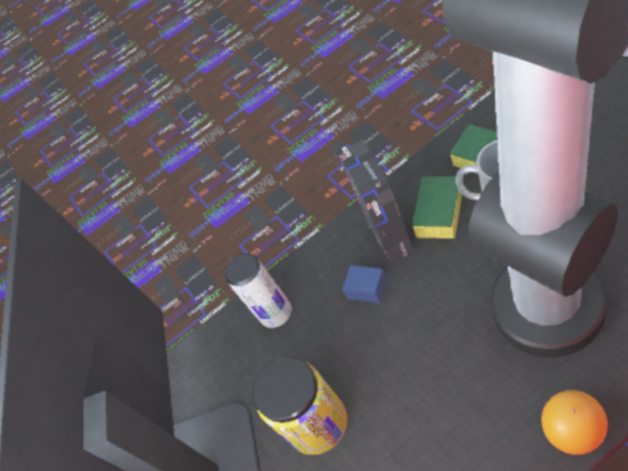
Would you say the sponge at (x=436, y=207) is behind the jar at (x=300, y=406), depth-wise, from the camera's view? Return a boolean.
true

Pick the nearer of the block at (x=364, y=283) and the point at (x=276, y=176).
the block at (x=364, y=283)

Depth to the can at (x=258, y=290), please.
about 36 in

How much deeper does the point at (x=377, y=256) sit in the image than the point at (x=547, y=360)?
about 7 in

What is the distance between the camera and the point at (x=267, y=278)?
about 37 in

